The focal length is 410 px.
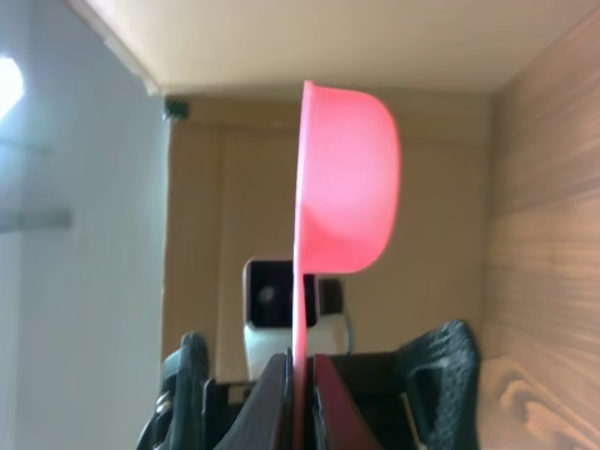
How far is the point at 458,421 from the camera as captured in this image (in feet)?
0.480

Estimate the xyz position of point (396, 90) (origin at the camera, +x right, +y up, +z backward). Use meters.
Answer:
(0.207, 0.286, -0.862)

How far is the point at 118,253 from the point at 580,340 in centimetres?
248.4

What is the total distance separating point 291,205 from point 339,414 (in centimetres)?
87.0

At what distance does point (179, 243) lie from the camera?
0.965 m

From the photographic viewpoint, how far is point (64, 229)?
2516mm

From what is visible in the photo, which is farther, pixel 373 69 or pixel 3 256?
pixel 3 256

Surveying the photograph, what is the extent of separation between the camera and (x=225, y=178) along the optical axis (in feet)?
3.110

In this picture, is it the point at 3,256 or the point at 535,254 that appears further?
the point at 3,256

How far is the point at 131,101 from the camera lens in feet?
8.139

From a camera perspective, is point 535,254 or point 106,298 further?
point 106,298

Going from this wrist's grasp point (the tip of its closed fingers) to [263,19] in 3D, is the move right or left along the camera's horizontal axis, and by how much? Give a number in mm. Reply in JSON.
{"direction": "left", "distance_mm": 56}

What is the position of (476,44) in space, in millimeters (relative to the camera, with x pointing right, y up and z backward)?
(296, 302, -671)

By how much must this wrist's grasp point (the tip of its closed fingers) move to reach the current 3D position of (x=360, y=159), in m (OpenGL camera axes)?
(0.015, 0.051, -0.006)

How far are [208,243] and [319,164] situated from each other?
2.921 ft

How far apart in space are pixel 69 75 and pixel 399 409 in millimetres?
2881

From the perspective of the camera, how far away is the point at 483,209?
2.894 ft

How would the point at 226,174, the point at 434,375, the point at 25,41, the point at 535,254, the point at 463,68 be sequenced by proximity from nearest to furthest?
the point at 434,375 < the point at 535,254 < the point at 463,68 < the point at 226,174 < the point at 25,41

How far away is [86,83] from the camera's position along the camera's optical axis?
2478 millimetres

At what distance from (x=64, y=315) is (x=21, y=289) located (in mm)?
307

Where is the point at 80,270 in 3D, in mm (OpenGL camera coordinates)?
(-1367, -285, -2525)

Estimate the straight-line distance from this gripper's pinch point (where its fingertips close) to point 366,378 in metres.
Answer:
0.123

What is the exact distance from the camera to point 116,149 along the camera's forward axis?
8.176 ft

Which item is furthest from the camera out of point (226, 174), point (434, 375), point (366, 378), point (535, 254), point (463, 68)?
point (226, 174)

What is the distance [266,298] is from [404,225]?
71.4 cm

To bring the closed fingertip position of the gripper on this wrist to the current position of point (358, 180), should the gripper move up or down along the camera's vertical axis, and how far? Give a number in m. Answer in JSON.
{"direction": "up", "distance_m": 0.046}

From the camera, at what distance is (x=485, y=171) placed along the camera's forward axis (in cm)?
88.1
